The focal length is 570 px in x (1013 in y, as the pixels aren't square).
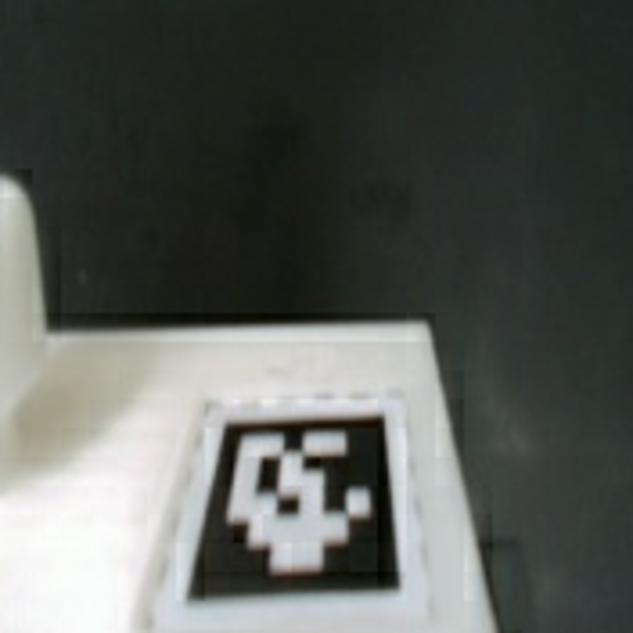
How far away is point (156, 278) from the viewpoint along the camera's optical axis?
0.14 m

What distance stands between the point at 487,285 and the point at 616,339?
0.112 ft

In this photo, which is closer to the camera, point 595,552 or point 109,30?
point 109,30

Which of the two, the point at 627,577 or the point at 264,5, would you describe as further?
the point at 627,577

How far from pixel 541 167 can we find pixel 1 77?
123mm

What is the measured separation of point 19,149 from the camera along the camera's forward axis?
0.13 meters

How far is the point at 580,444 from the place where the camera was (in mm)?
145

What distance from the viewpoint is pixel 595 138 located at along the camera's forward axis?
0.421 feet

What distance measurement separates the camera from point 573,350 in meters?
0.14

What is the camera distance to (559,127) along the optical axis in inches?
5.04

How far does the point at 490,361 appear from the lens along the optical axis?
0.462 feet

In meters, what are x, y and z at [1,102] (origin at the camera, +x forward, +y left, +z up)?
(0.132, 0.070, 0.027)

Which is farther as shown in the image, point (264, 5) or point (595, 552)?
point (595, 552)

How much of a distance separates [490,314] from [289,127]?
0.182 ft

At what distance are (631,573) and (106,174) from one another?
0.15 m

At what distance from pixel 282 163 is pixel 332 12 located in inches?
0.89

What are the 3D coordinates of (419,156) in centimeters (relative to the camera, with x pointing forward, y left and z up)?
(13.1, -2.4, 2.1)

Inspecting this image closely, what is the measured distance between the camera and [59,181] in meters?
0.14

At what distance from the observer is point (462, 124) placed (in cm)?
12.9

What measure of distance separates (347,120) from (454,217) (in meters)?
0.03

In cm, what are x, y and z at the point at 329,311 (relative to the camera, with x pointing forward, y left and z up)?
(13.9, -0.3, 0.1)
